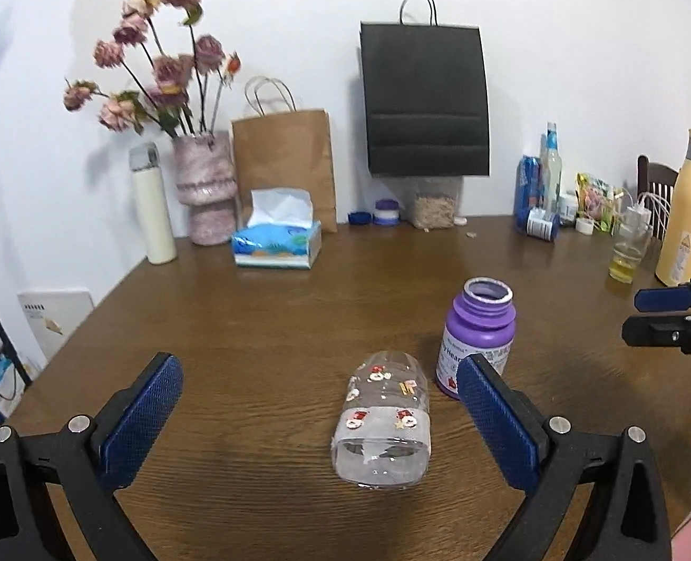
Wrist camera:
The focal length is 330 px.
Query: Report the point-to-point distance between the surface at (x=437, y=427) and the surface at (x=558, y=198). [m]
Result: They're about 0.800 metres apart.
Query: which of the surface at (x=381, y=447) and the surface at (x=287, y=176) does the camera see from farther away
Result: the surface at (x=287, y=176)
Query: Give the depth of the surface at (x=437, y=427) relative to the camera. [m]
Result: 0.243 metres or so.
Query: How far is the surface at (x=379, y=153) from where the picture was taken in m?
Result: Its depth is about 0.593 metres.
